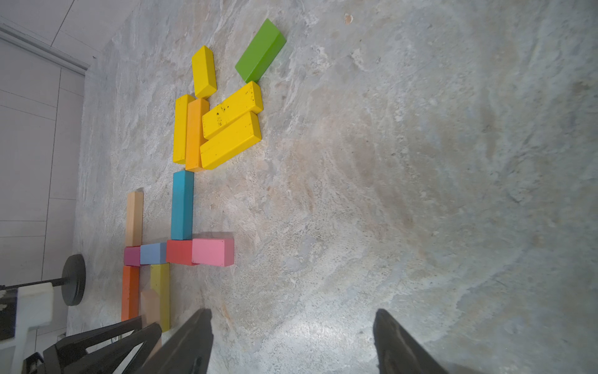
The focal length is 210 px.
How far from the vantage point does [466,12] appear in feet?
0.488

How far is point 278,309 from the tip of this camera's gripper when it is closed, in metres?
0.128

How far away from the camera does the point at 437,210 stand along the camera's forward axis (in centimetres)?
14.9

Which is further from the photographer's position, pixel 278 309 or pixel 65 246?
pixel 65 246

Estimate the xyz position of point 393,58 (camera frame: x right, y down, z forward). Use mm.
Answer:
(85, -106, 172)

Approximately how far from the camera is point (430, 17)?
0.526 ft

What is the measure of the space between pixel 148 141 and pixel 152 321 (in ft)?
0.933

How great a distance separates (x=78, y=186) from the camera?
0.595 metres

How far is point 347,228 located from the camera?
18.1 centimetres

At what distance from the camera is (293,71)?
22.5 cm

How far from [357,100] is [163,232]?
32.7cm

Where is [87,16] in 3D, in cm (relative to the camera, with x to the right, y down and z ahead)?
(-46.2, -38.8, 48.0)

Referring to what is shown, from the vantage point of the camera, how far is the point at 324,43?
0.680ft

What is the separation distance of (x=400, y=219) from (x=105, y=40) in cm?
79.4

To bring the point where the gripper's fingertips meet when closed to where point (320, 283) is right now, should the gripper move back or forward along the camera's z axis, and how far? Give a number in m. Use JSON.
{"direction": "forward", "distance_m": 0.095}

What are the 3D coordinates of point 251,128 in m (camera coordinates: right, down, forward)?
(-0.043, -0.071, 0.232)

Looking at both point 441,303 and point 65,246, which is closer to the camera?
point 441,303

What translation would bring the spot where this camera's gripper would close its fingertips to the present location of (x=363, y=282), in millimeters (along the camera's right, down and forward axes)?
(59, 14, 76)

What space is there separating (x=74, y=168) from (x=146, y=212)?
508 mm

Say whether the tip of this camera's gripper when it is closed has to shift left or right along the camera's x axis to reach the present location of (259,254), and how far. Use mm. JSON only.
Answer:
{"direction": "left", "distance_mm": 34}

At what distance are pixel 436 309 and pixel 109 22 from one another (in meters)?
0.795

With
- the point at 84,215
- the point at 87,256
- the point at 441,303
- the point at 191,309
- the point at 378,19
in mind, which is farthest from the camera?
the point at 84,215

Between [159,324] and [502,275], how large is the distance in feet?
1.126

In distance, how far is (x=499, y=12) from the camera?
0.140m

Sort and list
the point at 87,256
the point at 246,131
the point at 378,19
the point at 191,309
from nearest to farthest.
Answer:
the point at 378,19
the point at 246,131
the point at 191,309
the point at 87,256

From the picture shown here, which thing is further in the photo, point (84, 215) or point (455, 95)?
point (84, 215)

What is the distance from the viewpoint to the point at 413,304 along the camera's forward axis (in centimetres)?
15.2
